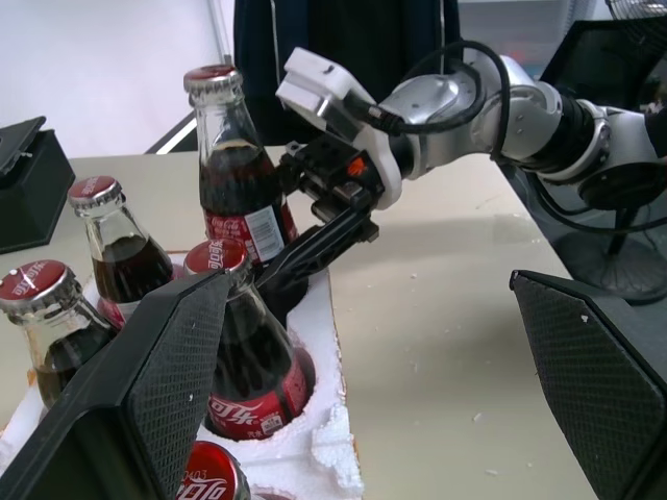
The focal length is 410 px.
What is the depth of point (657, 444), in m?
0.058
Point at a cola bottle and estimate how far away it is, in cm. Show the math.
Position in the image: (242, 197)
Endpoints: (194, 69), (264, 268)
Size in the image = sqrt((264 - 194)^2 + (268 - 69)^2) = 211 px
Actual size ≈ 11.6 cm
Depth = focal length * actual size / size in the image = 410 * 11.6 / 211 = 22.5 cm
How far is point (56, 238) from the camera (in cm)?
53.4
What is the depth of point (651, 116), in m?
0.324
